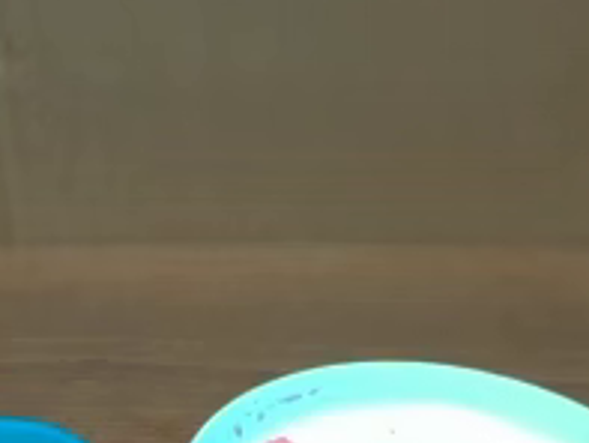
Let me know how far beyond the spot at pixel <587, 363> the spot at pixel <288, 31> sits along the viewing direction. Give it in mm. 83 mm
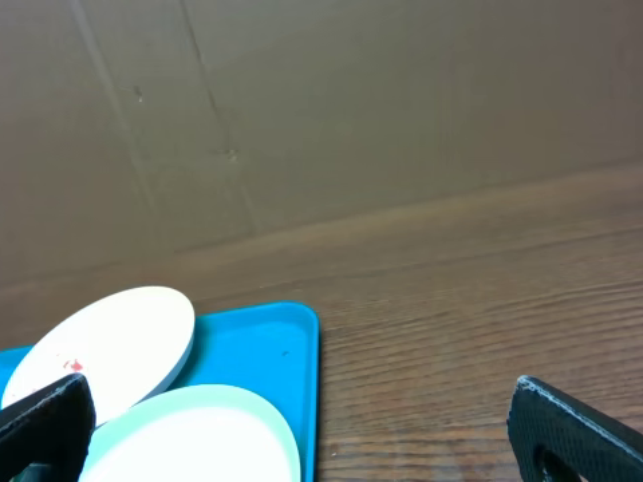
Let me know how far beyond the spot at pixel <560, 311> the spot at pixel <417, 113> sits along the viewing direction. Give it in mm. 199 mm
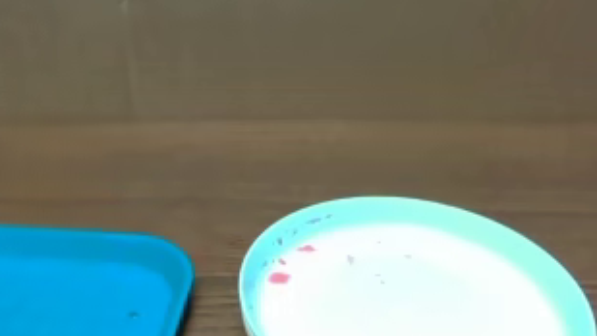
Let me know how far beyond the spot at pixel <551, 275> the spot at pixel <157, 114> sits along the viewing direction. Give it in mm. 251 mm
